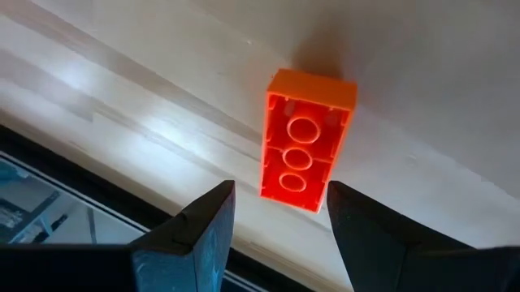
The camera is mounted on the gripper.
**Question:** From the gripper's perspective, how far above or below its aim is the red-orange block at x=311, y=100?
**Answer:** Up: 4.0 cm.

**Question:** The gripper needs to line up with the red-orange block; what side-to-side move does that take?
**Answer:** Right: 0.7 cm.

